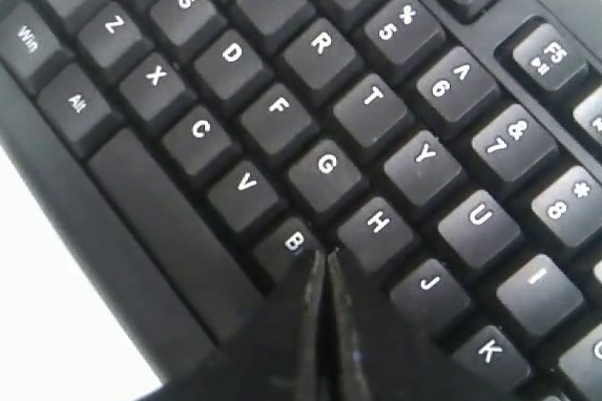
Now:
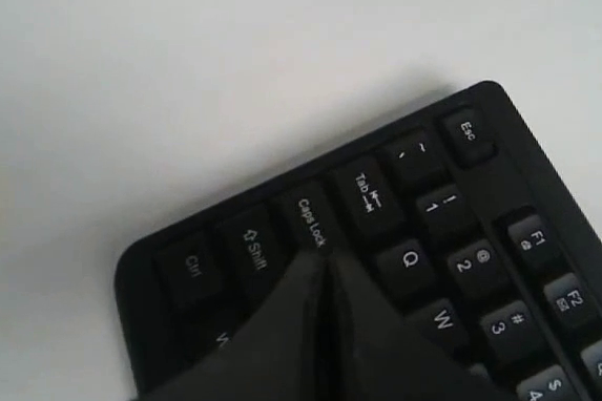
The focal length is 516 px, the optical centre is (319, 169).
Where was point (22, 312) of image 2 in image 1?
out of view
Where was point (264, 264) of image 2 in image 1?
out of view
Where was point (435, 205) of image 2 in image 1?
out of view
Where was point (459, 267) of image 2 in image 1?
out of view
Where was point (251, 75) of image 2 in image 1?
out of view
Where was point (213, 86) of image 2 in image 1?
out of view
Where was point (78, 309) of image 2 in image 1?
out of view
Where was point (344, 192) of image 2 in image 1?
out of view
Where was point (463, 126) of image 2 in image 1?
out of view
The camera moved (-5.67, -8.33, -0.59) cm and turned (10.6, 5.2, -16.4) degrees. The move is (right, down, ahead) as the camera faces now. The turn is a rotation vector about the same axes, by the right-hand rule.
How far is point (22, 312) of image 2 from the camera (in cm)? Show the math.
Match in image 1: out of view, so can't triangulate
Depth ≈ 17.1 cm
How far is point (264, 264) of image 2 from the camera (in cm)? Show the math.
Match in image 1: out of view, so can't triangulate
Depth ≈ 15.5 cm
